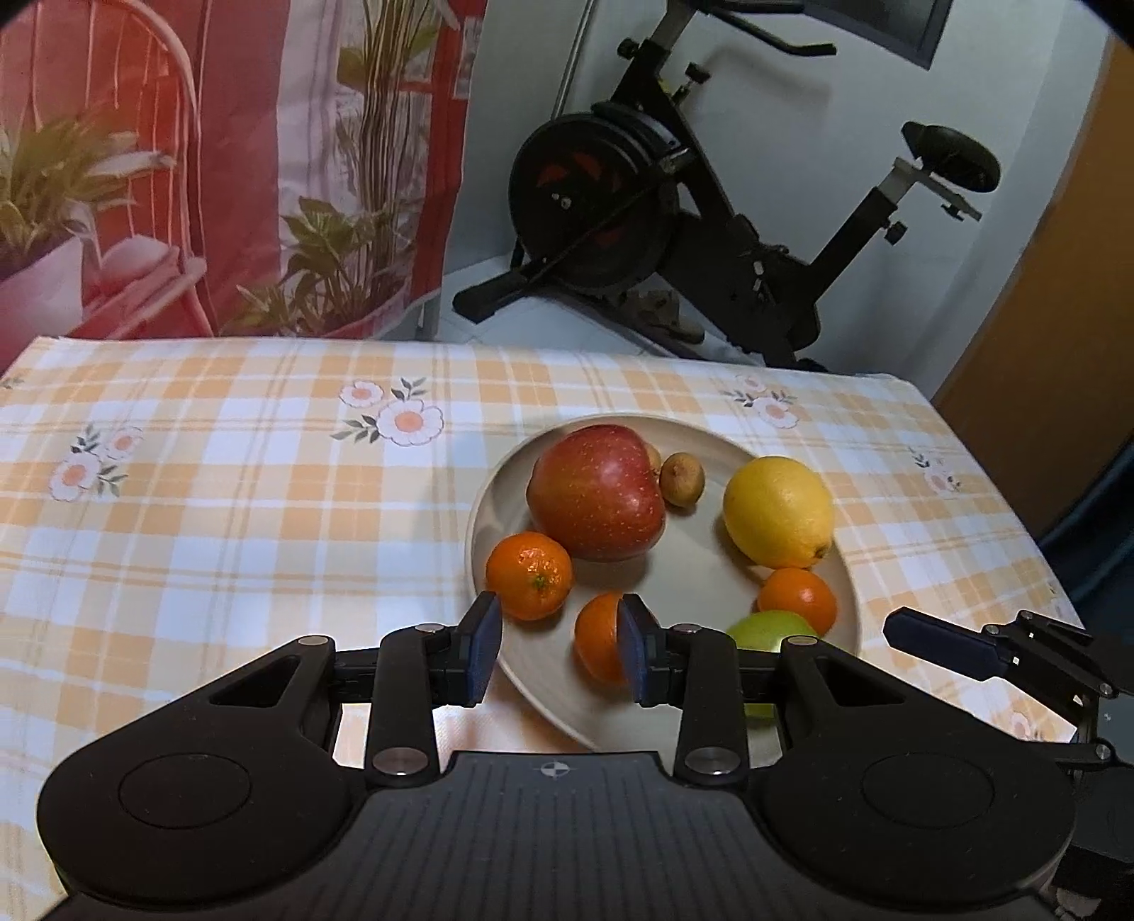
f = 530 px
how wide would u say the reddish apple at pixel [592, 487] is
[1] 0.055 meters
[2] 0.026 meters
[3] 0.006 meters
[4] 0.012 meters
1
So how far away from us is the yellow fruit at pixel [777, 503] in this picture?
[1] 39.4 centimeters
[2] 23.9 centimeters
2
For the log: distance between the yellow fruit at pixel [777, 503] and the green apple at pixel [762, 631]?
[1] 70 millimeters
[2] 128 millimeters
1
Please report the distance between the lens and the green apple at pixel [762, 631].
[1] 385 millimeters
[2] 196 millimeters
2
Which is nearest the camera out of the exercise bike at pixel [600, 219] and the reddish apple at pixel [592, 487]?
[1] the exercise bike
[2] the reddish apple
2
